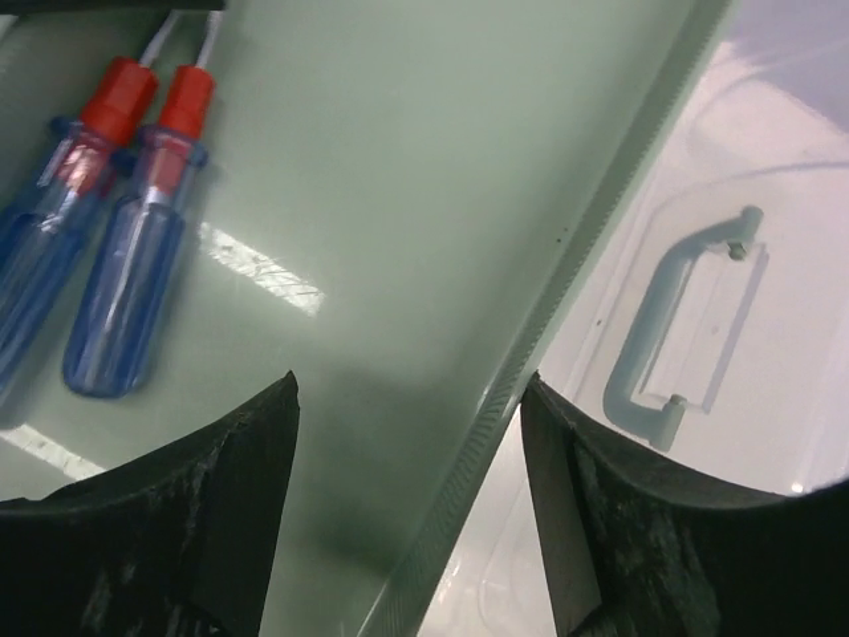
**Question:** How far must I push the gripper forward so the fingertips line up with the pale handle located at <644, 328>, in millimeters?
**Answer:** 94 millimeters

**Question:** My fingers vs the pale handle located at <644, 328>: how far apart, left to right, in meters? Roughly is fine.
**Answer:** 0.12 meters right

